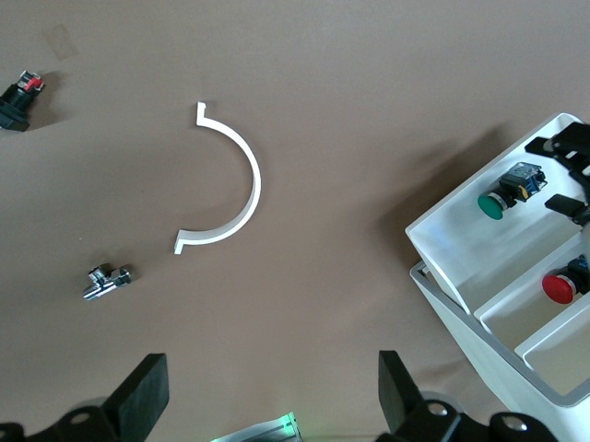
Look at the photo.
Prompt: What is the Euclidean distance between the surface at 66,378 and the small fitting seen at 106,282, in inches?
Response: 7.2 inches

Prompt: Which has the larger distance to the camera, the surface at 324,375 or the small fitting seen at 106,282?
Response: the surface at 324,375

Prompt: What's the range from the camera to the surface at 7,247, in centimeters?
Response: 43.2 centimeters

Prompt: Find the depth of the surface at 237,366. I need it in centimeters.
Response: 58.1 centimeters

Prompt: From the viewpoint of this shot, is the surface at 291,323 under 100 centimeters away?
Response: yes

